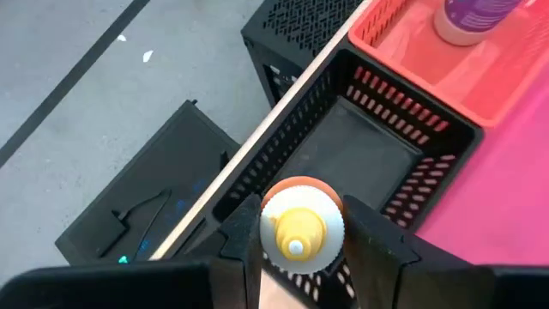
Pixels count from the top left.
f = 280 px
(1) Distance of the spot at pixel 223,199 from the lens? I need it in mm. Digits only.
Solution: 183
(2) Range to the spot at pixel 17,58? I need it in mm. Digits only.
Solution: 1307
(3) Which one's nearer, the spot at pixel 95,139 or the spot at pixel 463,202?
Solution: spot at pixel 463,202
